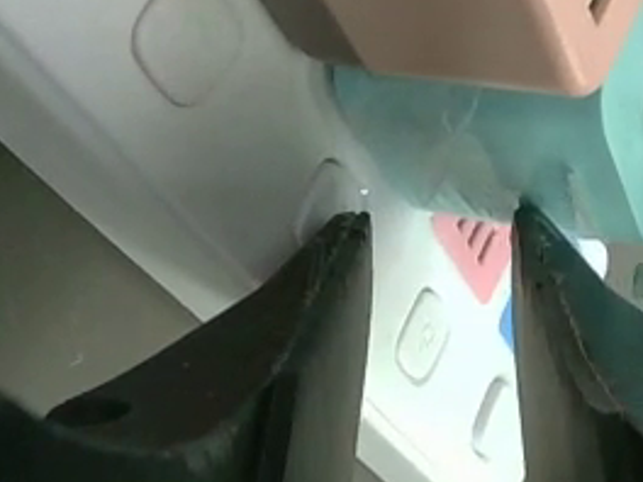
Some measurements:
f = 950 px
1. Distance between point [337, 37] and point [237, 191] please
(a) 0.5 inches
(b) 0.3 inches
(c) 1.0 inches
c
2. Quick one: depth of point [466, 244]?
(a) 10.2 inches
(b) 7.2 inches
b
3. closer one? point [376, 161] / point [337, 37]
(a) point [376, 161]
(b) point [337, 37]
b
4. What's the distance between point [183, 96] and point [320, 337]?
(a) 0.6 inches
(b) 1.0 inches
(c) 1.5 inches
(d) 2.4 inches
c
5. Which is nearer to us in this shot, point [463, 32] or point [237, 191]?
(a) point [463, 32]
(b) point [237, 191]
a
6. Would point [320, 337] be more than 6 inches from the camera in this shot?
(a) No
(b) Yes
a
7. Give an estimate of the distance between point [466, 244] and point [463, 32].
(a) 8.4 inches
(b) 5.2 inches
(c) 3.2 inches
c
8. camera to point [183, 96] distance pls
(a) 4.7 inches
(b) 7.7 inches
a
